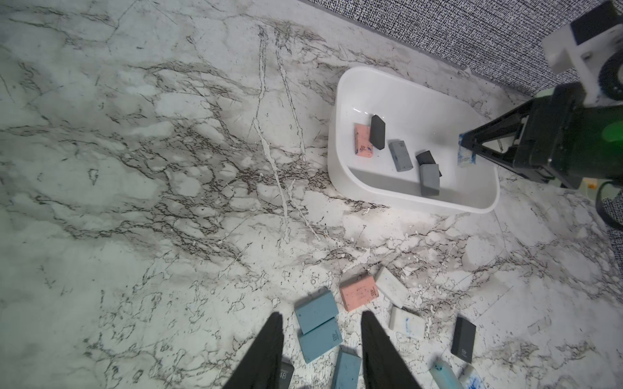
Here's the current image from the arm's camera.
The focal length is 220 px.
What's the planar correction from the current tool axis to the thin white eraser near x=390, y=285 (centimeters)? right: 8.8 centimeters, down: 12.1 centimeters
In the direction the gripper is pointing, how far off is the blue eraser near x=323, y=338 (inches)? 3.1 inches
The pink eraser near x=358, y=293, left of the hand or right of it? right
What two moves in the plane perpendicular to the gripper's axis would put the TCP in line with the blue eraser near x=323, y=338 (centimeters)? right: 0.5 centimeters, down: 13.7 centimeters
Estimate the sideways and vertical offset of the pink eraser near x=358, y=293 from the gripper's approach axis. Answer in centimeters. right: 4.5 centimeters, down: 11.7 centimeters
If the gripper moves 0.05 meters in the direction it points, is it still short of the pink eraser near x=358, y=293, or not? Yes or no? yes
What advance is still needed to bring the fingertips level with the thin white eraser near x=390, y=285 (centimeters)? 13.0 centimeters
